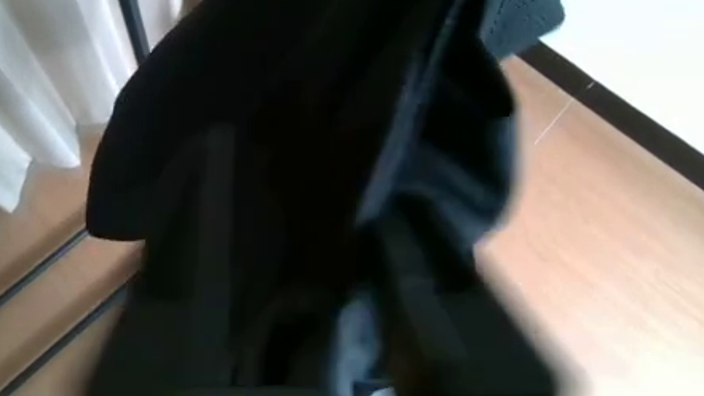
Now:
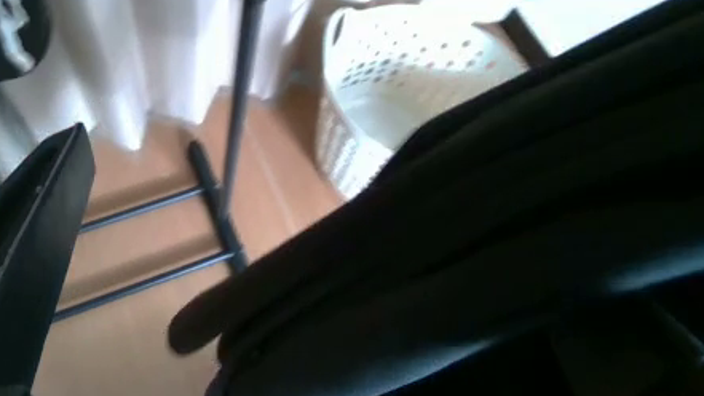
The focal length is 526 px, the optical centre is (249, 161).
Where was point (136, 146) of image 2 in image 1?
[75, 162]
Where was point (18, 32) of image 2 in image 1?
out of view
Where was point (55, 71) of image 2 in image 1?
out of view
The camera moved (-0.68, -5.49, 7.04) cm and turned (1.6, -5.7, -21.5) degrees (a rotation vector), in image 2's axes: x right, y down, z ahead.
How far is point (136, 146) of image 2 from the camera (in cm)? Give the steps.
In image 1: (75, 162)
Lens distortion: small
Corrected for the turn = (75, 162) rotated by (-1.6, 5.7, 21.5) degrees = (139, 124)
Shift in y = 124 - 146 = -22 px
Pixels from centre = 124 - 161 = -37 px
Depth = (focal length * move down - pixels from centre * move ahead) / shift = (526 * (-5.49) - (-37) * 7.04) / (-22) = (-2887.74 - (-260.48)) / (-22) = -2627.26 / (-22) = 119.4 cm
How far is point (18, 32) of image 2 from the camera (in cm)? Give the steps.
In image 1: out of view, so can't triangulate
Depth ≈ 41.3 cm
